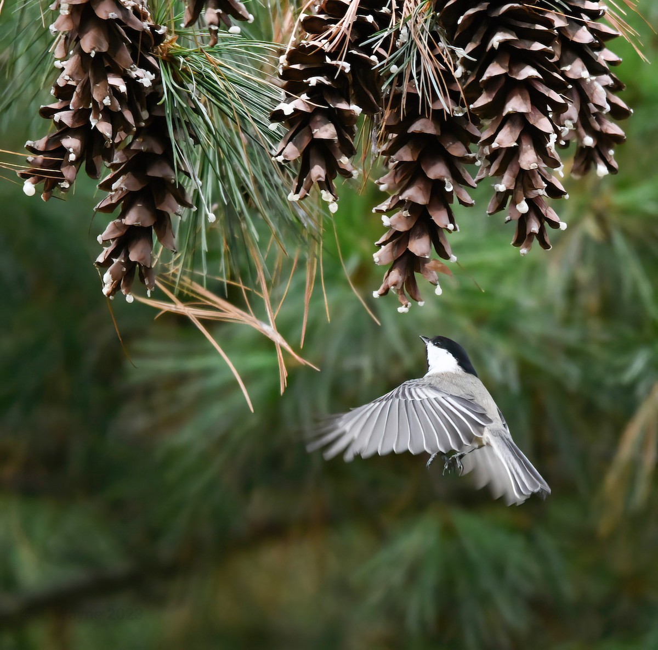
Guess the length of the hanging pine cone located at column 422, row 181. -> 12.9cm
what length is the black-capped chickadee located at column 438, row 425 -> 15.2cm
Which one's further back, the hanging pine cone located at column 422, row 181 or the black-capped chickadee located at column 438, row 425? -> The black-capped chickadee
